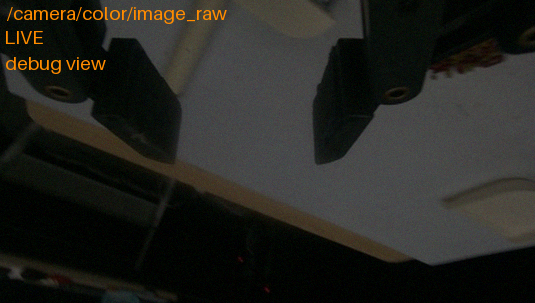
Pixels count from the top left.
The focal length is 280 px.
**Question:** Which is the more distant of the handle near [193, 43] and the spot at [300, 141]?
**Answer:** the spot at [300, 141]

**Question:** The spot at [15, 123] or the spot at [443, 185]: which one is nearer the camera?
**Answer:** the spot at [443, 185]

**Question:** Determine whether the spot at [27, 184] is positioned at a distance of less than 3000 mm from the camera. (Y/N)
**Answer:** Y

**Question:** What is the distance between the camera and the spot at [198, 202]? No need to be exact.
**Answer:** 1898 mm

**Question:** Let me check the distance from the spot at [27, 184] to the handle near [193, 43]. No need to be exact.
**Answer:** 1658 mm

